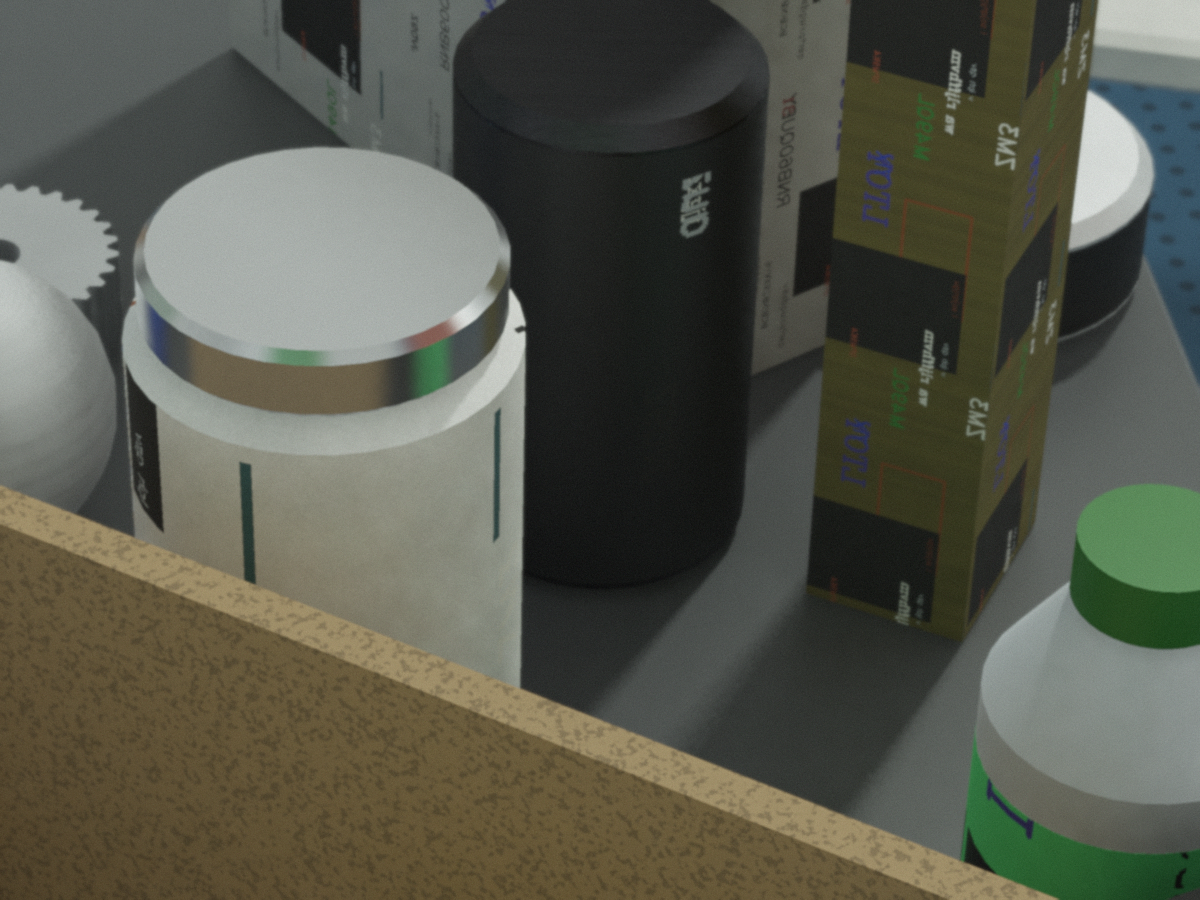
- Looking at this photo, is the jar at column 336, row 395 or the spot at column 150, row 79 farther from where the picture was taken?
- The spot at column 150, row 79.
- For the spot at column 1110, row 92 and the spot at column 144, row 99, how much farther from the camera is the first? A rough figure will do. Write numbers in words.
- Sixty-six inches.
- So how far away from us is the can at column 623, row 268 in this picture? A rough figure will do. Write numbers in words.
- Thirty-one inches.
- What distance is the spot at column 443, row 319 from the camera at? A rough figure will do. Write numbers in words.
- Twenty-seven inches.
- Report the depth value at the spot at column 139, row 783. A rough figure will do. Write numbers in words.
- Twenty-seven inches.
